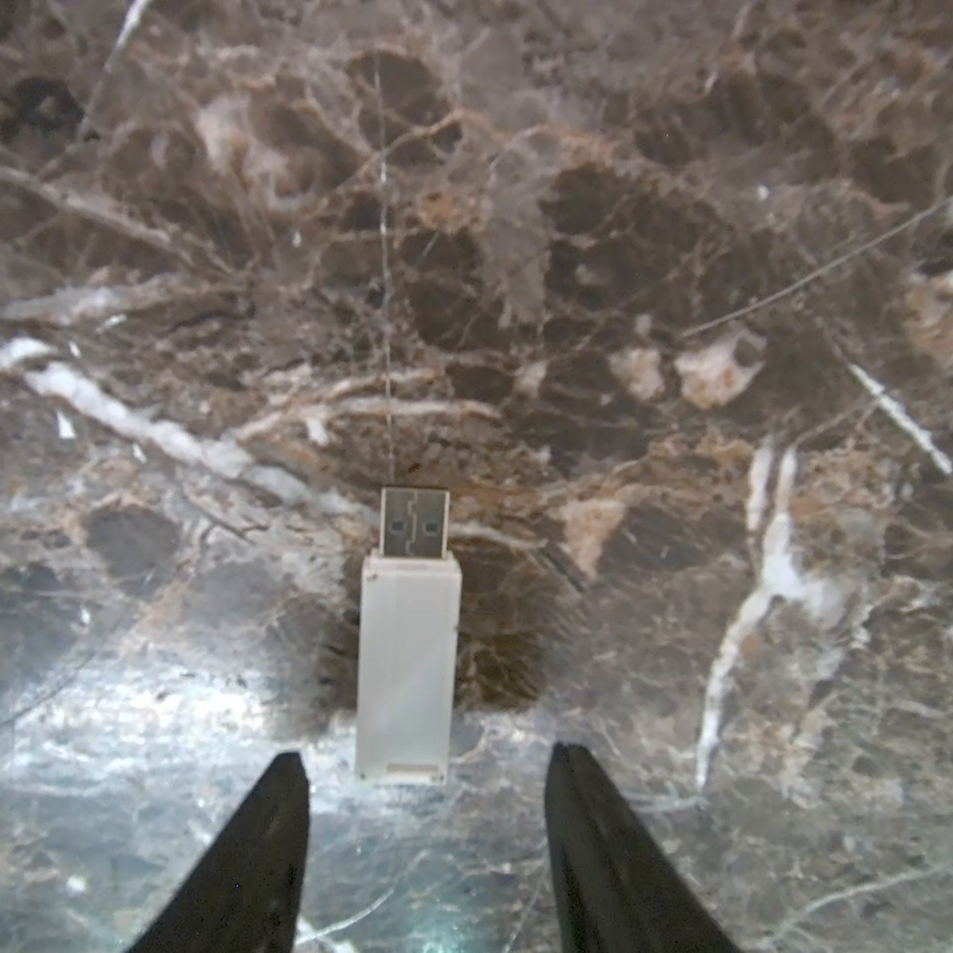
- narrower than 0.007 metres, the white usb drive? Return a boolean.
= False
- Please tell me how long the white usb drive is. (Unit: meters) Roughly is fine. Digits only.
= 0.05
